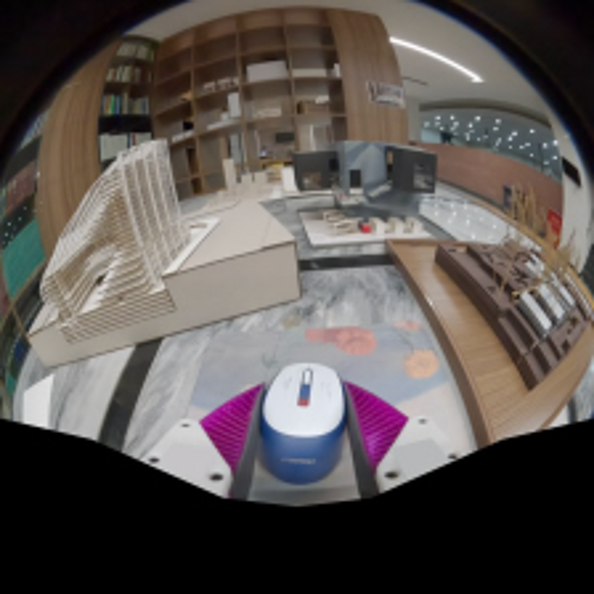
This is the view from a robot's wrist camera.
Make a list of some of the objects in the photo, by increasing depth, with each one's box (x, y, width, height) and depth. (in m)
1. white architectural model: [27, 141, 273, 225], 0.220 m
2. computer monitor: [385, 146, 53, 48], 0.365 m
3. white architectural model: [369, 217, 18, 19], 0.462 m
4. white architectural model: [324, 209, 37, 27], 0.479 m
5. computer monitor: [292, 151, 47, 40], 0.482 m

